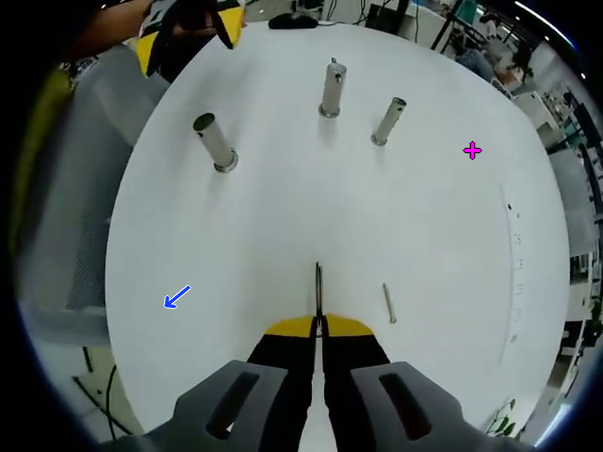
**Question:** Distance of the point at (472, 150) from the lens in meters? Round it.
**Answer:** Around 0.22m.

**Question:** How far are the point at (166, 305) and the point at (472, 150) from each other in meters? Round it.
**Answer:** Around 0.45m.

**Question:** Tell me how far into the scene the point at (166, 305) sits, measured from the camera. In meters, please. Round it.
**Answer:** Around 0.15m.

